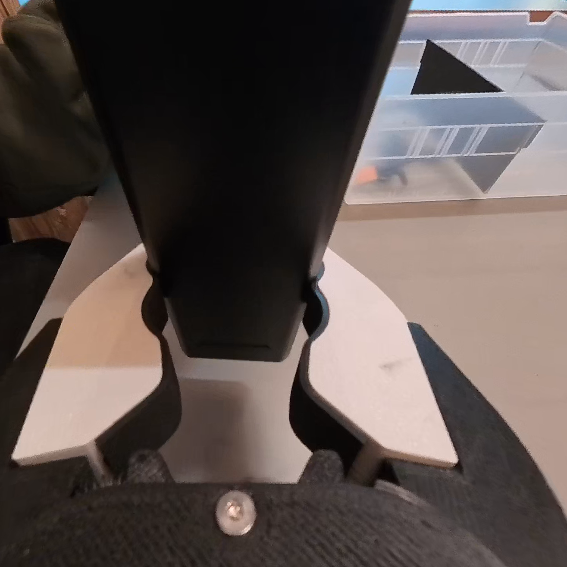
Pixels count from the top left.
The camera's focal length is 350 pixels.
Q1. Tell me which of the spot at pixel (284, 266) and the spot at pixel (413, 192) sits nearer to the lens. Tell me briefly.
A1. I'd say the spot at pixel (284, 266).

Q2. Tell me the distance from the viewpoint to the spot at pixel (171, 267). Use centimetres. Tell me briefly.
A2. It's about 9.6cm away.

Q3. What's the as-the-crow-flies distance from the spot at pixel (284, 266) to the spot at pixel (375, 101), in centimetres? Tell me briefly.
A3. 4.7cm

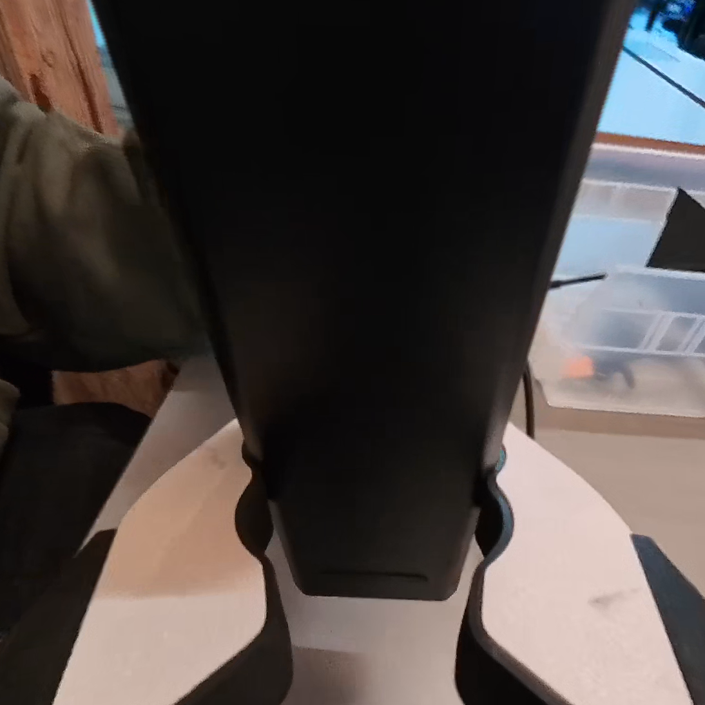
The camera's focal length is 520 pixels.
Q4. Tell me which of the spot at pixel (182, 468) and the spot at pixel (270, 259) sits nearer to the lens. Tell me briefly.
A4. I'd say the spot at pixel (270, 259).

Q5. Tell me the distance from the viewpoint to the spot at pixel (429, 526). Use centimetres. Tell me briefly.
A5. It's about 10.9cm away.

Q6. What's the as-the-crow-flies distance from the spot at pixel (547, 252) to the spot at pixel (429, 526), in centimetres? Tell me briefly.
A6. 6.6cm

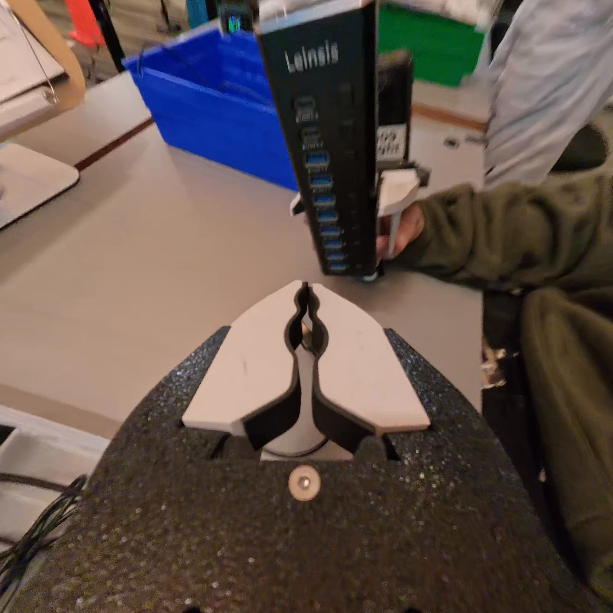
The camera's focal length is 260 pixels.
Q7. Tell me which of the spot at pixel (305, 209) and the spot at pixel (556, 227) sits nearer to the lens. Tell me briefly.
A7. I'd say the spot at pixel (305, 209).

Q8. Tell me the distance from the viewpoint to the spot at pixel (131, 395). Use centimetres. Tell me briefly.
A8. It's about 22.8cm away.

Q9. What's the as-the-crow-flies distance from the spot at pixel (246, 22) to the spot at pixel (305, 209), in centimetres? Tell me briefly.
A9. 78.7cm

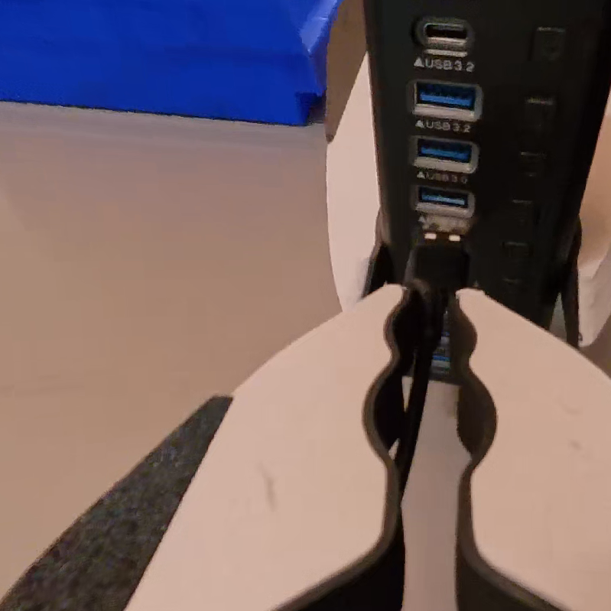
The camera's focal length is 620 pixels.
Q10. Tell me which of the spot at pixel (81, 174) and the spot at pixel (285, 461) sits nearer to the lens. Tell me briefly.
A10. I'd say the spot at pixel (285, 461).

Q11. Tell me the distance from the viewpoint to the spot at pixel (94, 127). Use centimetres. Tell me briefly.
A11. It's about 43.3cm away.

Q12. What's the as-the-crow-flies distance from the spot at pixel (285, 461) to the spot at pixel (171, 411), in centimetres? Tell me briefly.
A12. 21.4cm

